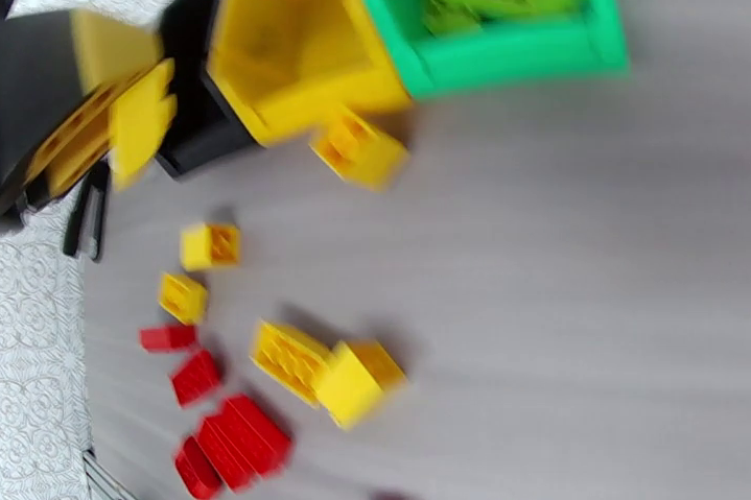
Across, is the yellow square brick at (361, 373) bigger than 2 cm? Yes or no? Yes.
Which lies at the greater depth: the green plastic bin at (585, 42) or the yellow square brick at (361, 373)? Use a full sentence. Between the green plastic bin at (585, 42) and the yellow square brick at (361, 373), the object deeper in the scene is the yellow square brick.
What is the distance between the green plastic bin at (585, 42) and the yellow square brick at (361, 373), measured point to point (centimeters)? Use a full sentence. The segment joining the green plastic bin at (585, 42) and the yellow square brick at (361, 373) has a length of 20.8 cm.
